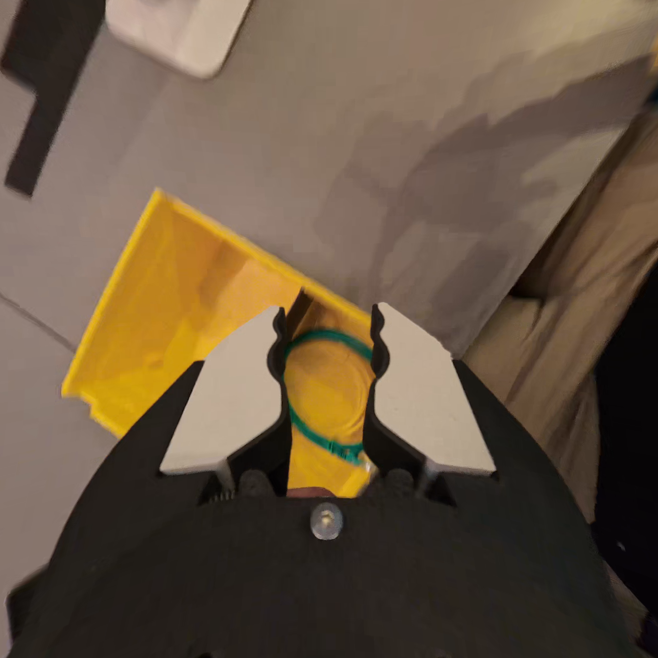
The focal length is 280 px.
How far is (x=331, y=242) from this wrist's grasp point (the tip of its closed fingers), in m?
0.192

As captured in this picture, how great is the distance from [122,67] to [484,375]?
56.3 cm

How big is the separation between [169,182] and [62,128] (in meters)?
0.168

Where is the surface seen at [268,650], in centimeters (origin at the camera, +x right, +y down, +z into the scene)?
(-0.8, 4.3, 3.6)

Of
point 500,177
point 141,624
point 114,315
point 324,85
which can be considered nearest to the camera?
point 141,624

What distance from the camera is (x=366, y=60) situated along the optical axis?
0.294 metres

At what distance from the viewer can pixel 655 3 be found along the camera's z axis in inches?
9.93

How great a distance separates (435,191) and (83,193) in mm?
436

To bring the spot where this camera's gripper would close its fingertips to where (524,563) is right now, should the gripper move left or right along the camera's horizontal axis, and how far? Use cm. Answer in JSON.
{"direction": "right", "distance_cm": 3.1}

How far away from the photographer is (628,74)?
25.9 centimetres

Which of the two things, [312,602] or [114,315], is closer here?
[312,602]

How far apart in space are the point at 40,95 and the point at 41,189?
116mm

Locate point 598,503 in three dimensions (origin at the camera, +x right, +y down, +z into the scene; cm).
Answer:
(26.7, 17.4, 27.4)

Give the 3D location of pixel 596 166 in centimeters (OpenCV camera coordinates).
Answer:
(26.0, -15.8, 26.8)

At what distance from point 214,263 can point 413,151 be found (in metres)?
0.257

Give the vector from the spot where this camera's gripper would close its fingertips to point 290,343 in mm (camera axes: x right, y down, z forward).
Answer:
(-44, 27, 169)

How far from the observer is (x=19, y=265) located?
38.1cm

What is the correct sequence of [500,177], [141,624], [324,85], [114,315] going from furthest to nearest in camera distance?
1. [324,85]
2. [500,177]
3. [114,315]
4. [141,624]

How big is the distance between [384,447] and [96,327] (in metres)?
0.286

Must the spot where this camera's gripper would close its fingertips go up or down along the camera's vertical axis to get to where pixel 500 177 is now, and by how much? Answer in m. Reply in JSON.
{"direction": "up", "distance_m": 0.145}

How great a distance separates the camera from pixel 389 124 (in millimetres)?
295

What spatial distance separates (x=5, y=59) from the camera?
359mm

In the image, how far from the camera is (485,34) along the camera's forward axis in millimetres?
275

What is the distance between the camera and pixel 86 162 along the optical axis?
1.159ft

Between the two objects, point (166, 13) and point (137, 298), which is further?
point (166, 13)

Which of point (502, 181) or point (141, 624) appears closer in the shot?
point (141, 624)

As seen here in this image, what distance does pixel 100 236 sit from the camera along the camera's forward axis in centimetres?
35.8
